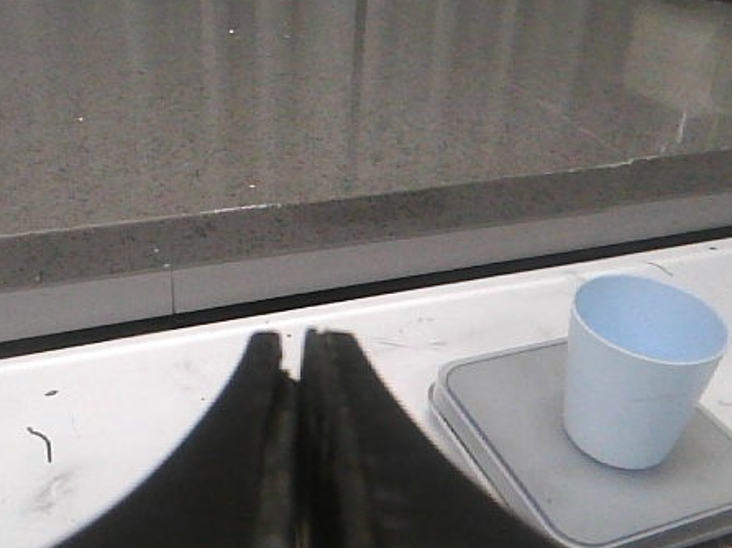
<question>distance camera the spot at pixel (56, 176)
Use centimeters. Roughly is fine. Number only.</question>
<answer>58</answer>
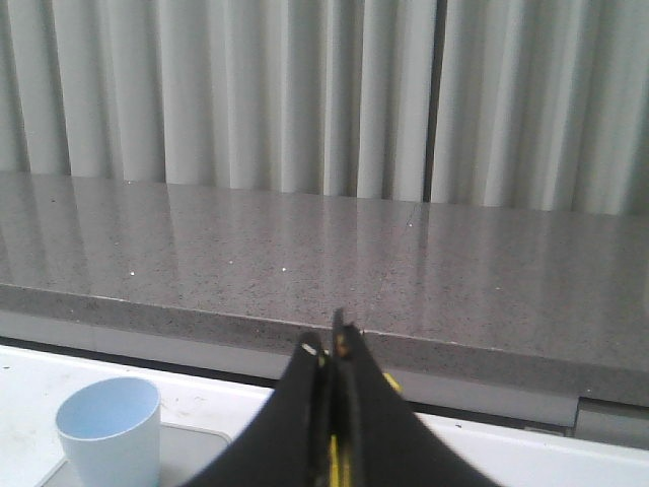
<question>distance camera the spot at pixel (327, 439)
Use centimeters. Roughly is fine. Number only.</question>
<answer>9</answer>
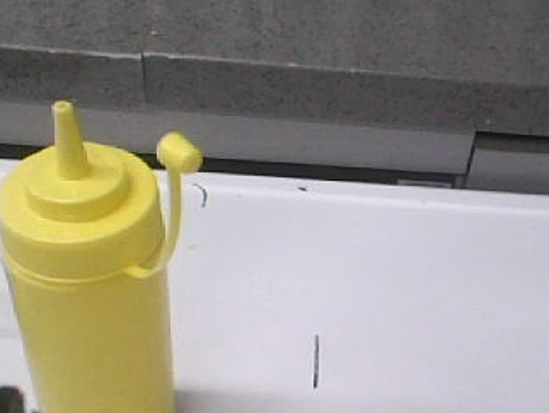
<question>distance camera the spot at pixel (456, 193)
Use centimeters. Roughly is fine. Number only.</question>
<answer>59</answer>
